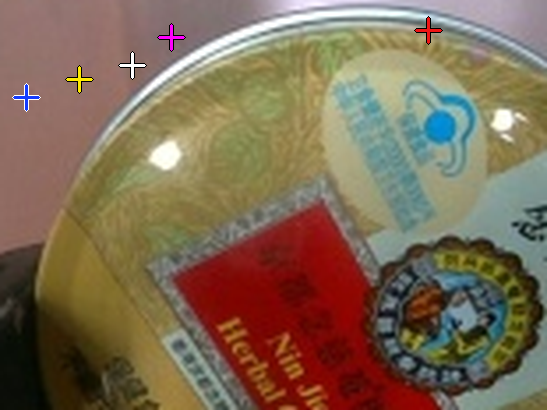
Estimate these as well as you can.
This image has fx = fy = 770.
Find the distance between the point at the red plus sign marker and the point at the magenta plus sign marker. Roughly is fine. 0.13 meters
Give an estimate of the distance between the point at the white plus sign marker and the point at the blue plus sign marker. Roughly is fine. 0.03 meters
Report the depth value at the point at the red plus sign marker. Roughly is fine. 0.07 meters
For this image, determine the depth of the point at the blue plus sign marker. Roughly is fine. 0.20 meters
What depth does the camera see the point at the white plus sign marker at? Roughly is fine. 0.19 meters
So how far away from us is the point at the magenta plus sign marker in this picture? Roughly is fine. 0.19 meters
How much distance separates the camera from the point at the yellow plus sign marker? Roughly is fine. 0.20 meters
